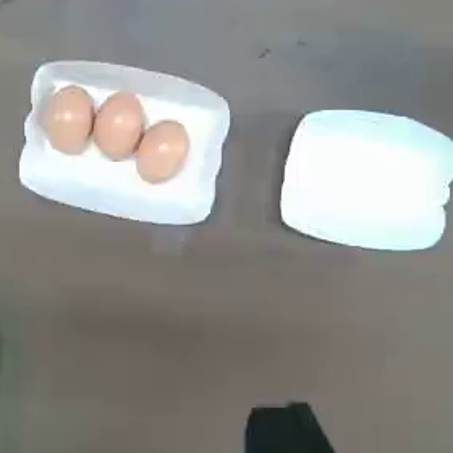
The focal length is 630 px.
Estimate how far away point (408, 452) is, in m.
0.622
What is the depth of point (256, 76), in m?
0.558
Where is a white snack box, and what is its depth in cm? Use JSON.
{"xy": [369, 182], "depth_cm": 54.8}
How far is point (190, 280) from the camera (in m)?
0.591
